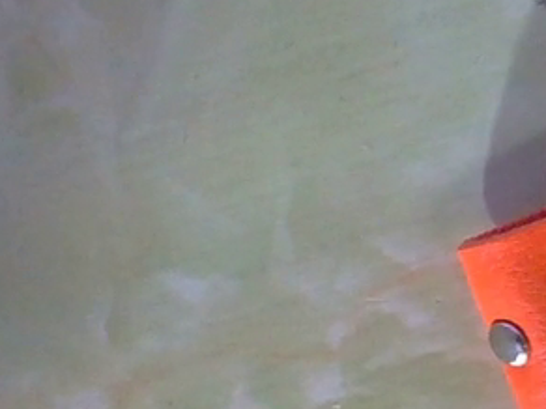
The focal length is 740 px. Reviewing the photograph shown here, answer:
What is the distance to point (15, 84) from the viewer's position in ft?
0.357

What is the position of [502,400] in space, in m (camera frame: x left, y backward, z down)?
(-0.033, -0.103, 0.029)

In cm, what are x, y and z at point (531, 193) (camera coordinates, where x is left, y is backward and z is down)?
(-3.7, -10.1, -0.2)

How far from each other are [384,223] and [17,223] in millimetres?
52

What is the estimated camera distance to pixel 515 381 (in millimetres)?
97

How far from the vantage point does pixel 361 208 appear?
0.341 ft

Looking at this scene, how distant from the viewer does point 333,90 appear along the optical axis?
0.341ft

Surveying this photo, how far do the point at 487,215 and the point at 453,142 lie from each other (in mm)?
11

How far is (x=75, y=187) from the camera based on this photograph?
0.355 feet

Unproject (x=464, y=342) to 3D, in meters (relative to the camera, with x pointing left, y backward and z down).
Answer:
(-0.028, -0.103, 0.020)

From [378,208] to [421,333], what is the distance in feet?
0.063

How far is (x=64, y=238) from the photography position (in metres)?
0.109

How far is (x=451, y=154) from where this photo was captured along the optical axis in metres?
0.103

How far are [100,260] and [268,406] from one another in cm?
3.2

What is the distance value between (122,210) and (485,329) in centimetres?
5.5

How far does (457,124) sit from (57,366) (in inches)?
2.66

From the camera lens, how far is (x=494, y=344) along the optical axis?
97 mm

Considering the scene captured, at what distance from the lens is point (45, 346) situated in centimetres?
10.9
